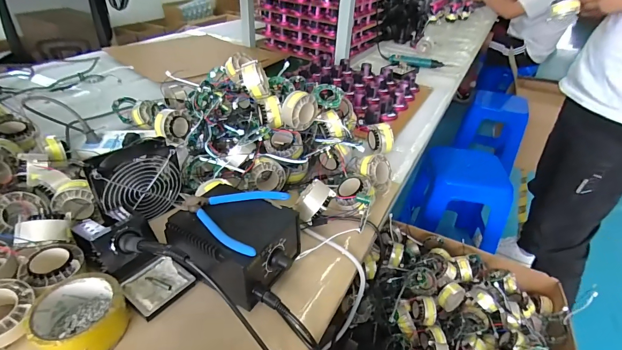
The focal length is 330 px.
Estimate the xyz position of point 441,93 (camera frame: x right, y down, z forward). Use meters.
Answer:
(0.414, -0.256, 1.029)

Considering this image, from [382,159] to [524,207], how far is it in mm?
1562

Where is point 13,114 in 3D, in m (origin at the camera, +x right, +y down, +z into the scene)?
(-0.610, -0.124, 0.666)

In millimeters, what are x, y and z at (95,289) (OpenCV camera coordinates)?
(-260, 139, 393)

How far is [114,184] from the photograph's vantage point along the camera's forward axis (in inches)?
17.90

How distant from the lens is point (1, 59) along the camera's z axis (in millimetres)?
1468

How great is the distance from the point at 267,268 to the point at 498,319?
719mm

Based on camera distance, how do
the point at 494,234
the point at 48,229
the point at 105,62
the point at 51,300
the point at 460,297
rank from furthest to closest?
the point at 494,234
the point at 105,62
the point at 460,297
the point at 48,229
the point at 51,300

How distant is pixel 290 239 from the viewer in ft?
1.457

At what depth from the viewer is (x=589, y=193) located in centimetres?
89.4

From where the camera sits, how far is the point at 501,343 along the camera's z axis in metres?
0.736

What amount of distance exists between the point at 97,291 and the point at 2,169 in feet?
1.059

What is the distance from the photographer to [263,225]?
0.402 metres

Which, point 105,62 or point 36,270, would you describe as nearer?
point 36,270

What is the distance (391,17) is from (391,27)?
1.75 inches

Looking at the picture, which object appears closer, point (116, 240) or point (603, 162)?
point (116, 240)

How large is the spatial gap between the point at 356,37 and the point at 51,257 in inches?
54.92

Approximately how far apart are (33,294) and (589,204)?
1223 millimetres

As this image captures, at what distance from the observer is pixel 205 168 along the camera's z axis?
64.5cm

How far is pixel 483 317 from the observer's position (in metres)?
0.801

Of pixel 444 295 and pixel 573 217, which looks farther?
pixel 573 217

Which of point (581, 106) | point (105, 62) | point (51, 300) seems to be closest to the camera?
point (51, 300)

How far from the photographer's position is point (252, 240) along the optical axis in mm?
374
